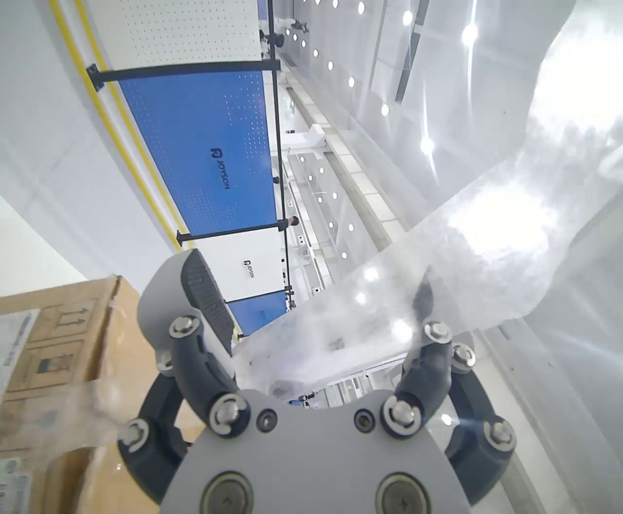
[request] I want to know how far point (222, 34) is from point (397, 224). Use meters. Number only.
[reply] 8.11
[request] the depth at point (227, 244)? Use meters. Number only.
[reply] 2.67
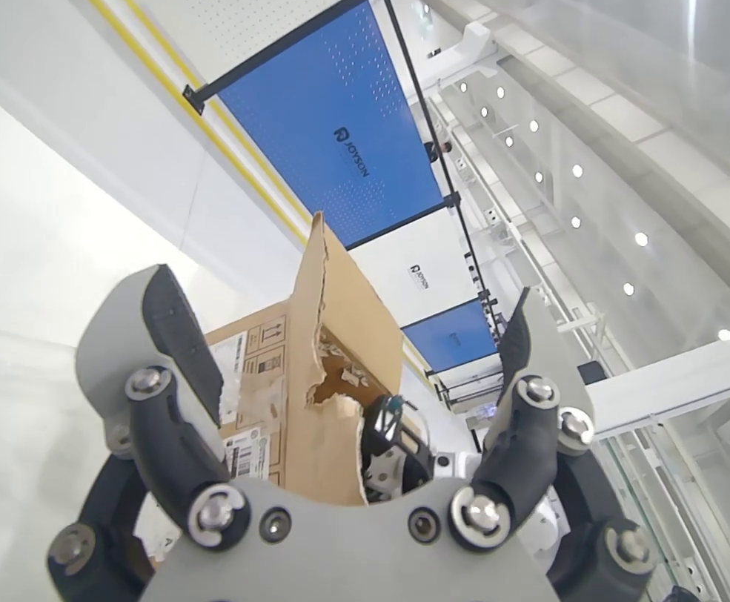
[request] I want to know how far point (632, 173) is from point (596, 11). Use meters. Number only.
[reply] 3.73
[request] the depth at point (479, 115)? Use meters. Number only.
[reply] 9.95
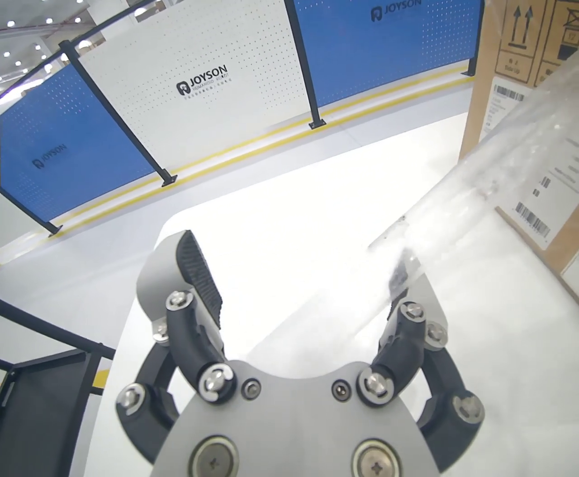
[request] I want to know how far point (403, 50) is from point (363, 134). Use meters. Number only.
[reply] 0.79
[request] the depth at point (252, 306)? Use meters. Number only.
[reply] 0.21
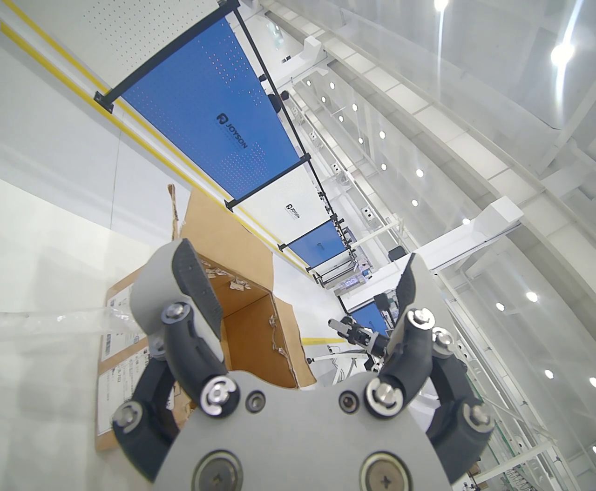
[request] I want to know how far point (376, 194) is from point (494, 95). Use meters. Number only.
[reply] 4.56
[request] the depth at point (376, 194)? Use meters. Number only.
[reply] 8.90
